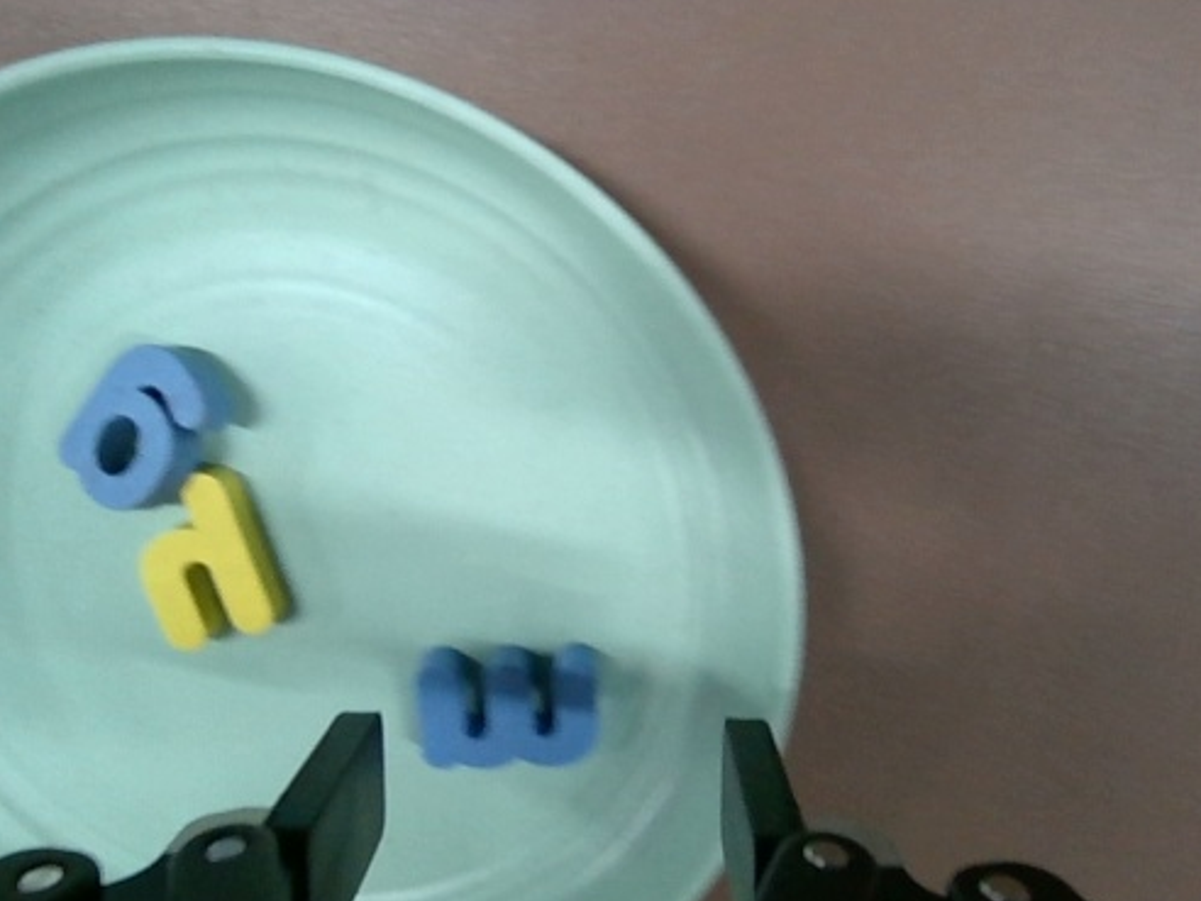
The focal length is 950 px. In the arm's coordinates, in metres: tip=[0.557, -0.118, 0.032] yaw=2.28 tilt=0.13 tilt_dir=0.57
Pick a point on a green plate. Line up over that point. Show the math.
Green plate: pixel (626, 301)
Spot straight below the gripper: (560, 719)
Error right in the image ~ 0.014 m
Error up in the image ~ 0.083 m
Image right, in the arm's axes = (cos(yaw), sin(yaw)) = (cos(2.28), sin(2.28)) = (-0.651, 0.759)
Image up, in the arm's axes = (-sin(yaw), cos(yaw)) = (-0.759, -0.651)
Move = error right * image right + error up * image up = 0.014 * (-0.651, 0.759) + 0.083 * (-0.759, -0.651) = (-0.072, -0.043) m
Target = tip + move = (0.557, -0.118) + (-0.072, -0.043) = (0.485, -0.161) m
Length of the move = sqrt((-0.072)**2 + (-0.043)**2) = 0.084 m
Lined up before the move (within 0.02 m)? 0.084 >= 0.02, so no
